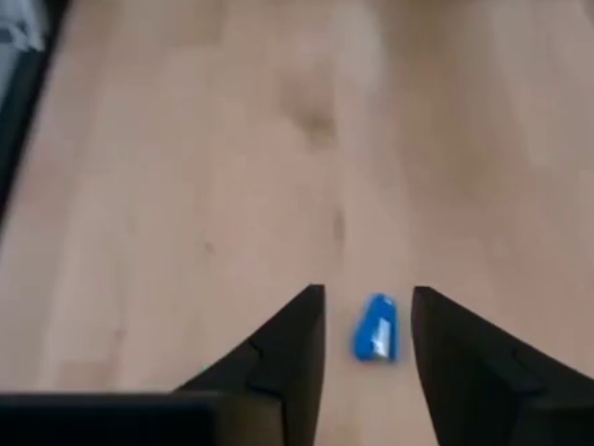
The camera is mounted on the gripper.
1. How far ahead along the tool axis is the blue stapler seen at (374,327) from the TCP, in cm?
13.3
